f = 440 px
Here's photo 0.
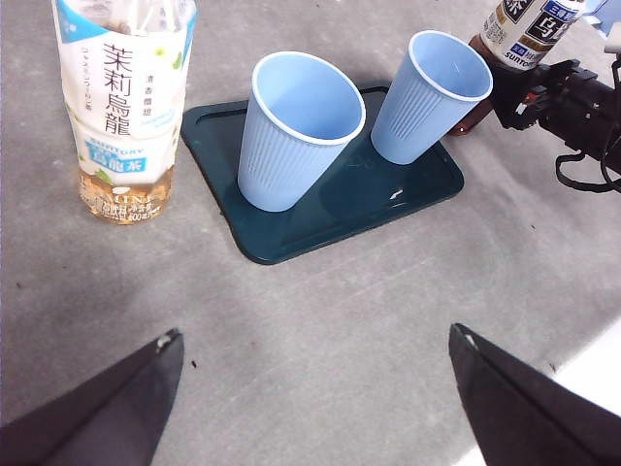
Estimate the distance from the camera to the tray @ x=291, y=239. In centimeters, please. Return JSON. {"answer_cm": 37.3}
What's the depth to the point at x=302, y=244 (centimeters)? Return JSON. {"answer_cm": 37.4}
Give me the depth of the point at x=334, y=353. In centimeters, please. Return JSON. {"answer_cm": 34.1}
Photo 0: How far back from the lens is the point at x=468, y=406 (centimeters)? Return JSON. {"answer_cm": 10.9}
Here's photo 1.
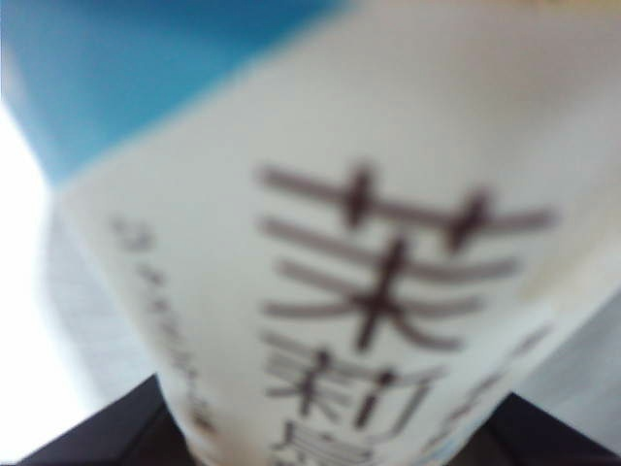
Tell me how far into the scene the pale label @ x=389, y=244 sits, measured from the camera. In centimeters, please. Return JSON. {"answer_cm": 4.3}
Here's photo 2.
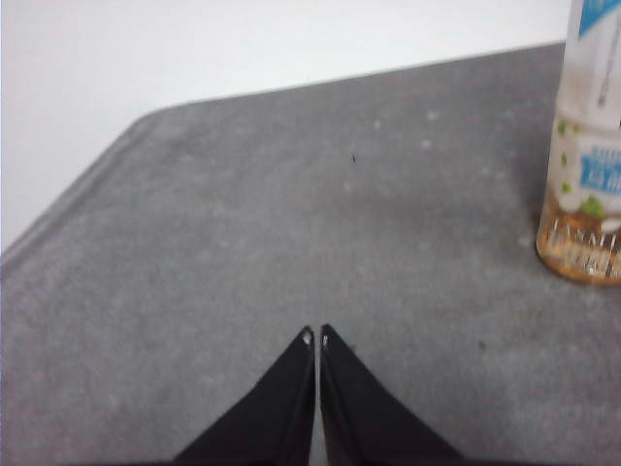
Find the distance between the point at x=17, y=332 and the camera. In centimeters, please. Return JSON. {"answer_cm": 33.7}
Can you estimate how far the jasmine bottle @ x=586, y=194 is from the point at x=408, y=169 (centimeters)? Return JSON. {"answer_cm": 20.3}
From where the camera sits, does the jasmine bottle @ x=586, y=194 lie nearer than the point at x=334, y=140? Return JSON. {"answer": true}
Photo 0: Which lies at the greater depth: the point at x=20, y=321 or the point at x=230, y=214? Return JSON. {"answer": "point at x=230, y=214"}
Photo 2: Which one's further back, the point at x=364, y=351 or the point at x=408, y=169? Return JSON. {"answer": "point at x=408, y=169"}
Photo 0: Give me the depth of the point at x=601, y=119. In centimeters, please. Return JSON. {"answer_cm": 40.7}
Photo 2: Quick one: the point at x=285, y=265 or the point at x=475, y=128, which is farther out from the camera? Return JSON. {"answer": "point at x=475, y=128"}
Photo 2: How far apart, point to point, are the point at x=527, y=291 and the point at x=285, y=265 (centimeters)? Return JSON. {"answer_cm": 16.8}
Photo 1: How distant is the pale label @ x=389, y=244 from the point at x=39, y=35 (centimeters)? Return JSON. {"answer_cm": 4.1}
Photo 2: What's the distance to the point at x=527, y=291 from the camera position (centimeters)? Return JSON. {"answer_cm": 27.4}
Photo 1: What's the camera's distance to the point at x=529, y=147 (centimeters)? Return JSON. {"answer_cm": 4.1}
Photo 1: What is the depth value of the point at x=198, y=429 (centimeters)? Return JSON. {"answer_cm": 8.2}
